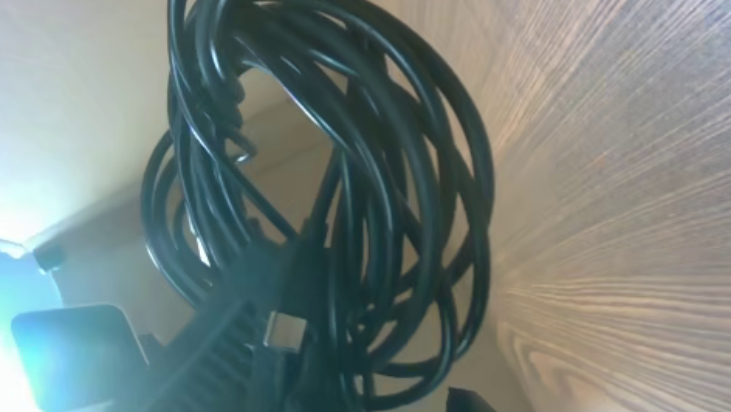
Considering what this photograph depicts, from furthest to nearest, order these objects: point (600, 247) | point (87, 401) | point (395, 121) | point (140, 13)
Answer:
point (140, 13)
point (600, 247)
point (87, 401)
point (395, 121)

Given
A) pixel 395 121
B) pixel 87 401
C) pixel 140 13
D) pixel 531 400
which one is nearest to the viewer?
pixel 395 121

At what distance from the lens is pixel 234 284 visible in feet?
0.403

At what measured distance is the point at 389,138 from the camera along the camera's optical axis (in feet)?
0.380

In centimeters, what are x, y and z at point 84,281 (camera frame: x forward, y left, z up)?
(100.9, 57.9, -15.5)

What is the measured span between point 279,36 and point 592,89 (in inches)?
7.95

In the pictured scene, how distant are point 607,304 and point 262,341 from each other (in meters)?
0.330

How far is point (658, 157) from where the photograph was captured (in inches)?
9.42

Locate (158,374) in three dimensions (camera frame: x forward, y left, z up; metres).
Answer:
(0.127, 0.054, -0.044)

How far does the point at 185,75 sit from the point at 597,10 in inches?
7.60

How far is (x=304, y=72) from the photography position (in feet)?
0.379

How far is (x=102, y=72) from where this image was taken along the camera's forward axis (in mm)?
690

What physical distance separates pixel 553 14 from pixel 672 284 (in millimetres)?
160

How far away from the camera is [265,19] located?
0.384 ft

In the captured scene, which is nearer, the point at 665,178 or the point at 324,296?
the point at 324,296

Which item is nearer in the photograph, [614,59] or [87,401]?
[87,401]

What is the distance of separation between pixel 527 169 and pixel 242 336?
32.1cm

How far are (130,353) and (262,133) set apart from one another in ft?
2.759

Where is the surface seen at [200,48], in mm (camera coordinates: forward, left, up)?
(120, 39, 37)

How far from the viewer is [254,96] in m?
0.997

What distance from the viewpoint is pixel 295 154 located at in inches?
38.70

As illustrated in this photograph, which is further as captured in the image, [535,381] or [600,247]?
[535,381]

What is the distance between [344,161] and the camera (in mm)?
119
